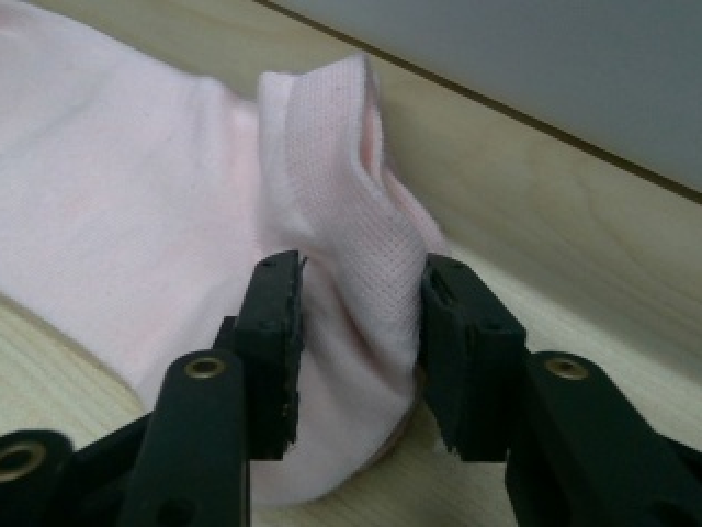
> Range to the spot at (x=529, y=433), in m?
About 0.070 meters.
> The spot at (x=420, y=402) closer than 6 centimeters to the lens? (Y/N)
N
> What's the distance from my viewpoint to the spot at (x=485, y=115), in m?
I'd estimate 0.137 meters.
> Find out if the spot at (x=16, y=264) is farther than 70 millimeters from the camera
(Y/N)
Y
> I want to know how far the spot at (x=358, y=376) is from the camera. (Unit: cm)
I'd say 8.9 centimeters.
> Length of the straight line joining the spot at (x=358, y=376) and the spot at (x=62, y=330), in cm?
approx 7.7 centimeters
